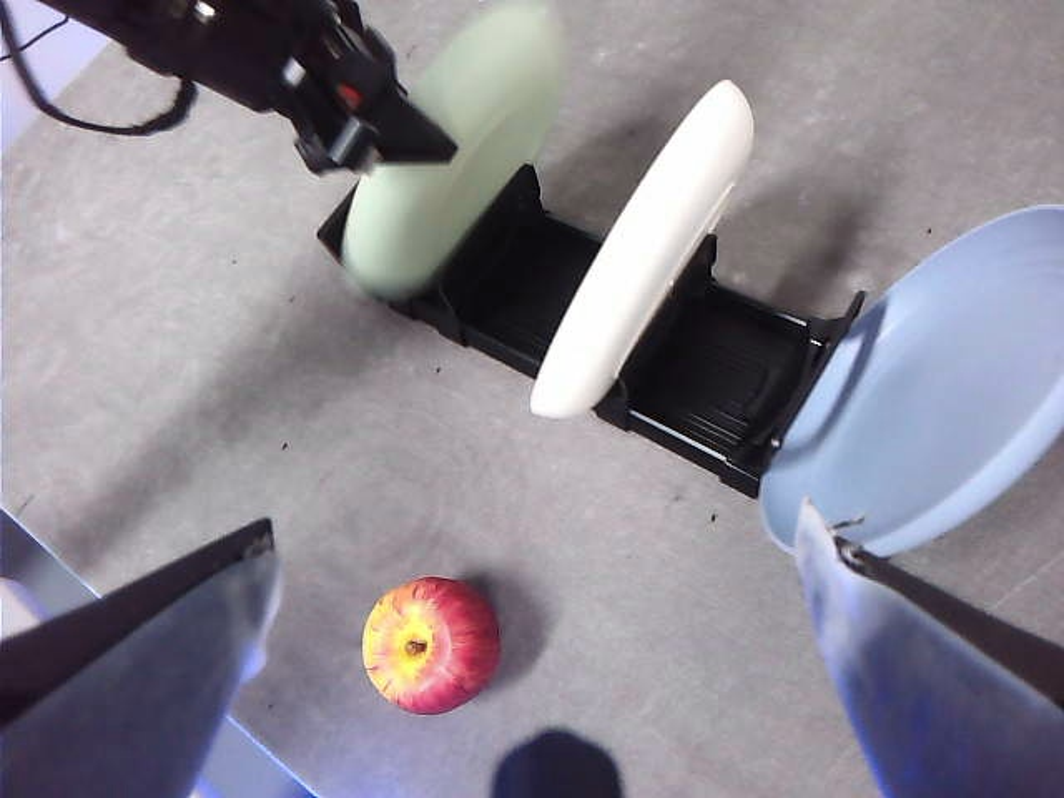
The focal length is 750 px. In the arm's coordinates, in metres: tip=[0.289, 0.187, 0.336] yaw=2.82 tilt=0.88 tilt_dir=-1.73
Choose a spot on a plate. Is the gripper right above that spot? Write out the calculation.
Plate: at (461, 137)
Spot straight below the gripper: (648, 715)
Offset right in the image ≈ -0.077 m
Offset up in the image ≈ 0.276 m
Image right, in the arm's axes = (cos(yaw), sin(yaw)) = (cos(2.82), sin(2.82)) = (-0.949, 0.316)
Image up, in the arm's axes = (-sin(yaw), cos(yaw)) = (-0.316, -0.949)
Move = offset right × image right + offset up × image up = -0.077 × (-0.949, 0.316) + 0.276 × (-0.316, -0.949) = (-0.014, -0.286) m
New position = tip + move = (0.289, 0.187) + (-0.014, -0.286) = (0.275, -0.099) m
Distance to move = √((-0.014)² + (-0.286)²) = 0.286 m
Lined up (within 0.02 m)? 0.286 ≥ 0.02, so no
